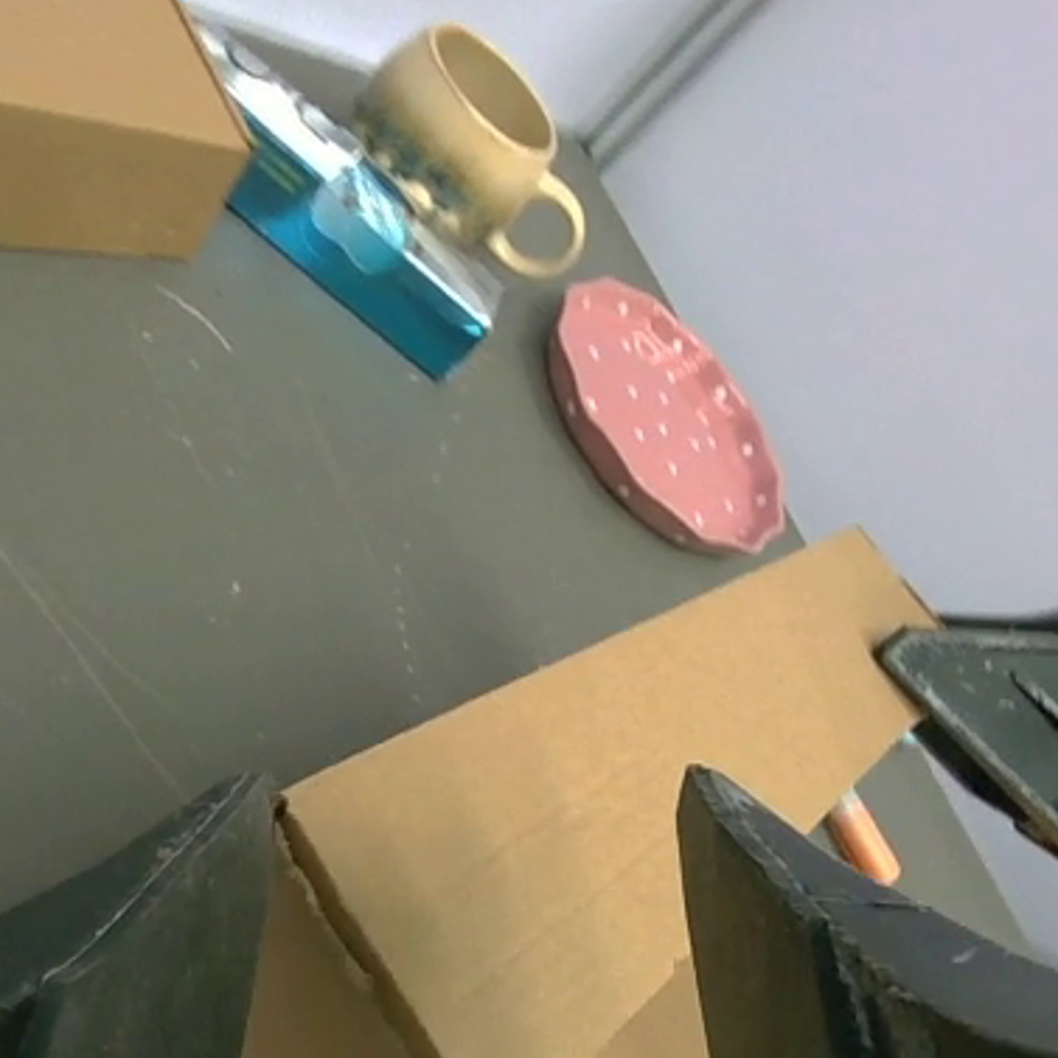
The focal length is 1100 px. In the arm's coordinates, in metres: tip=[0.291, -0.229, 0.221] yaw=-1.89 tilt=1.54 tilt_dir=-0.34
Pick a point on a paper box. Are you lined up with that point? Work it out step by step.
Paper box: at (15, 113)
Going straight down, the gripper lands at: (383, 853)
Gap right in the image ≈ -0.093 m
Gap up in the image ≈ 0.292 m
Image right, in the arm's axes = (cos(yaw), sin(yaw)) = (cos(-1.89), sin(-1.89)) = (-0.314, -0.949)
Image up, in the arm's axes = (-sin(yaw), cos(yaw)) = (0.949, -0.314)
Move = gap right × image right + gap up × image up = -0.093 × (-0.314, -0.949) + 0.292 × (0.949, -0.314) = (0.306, -0.003) m
New position = tip + move = (0.291, -0.229) + (0.306, -0.003) = (0.597, -0.232) m
Length of the move = √(0.306² + (-0.003)²) = 0.306 m
Lined up (within 0.02 m)? 0.306 ≥ 0.02, so no
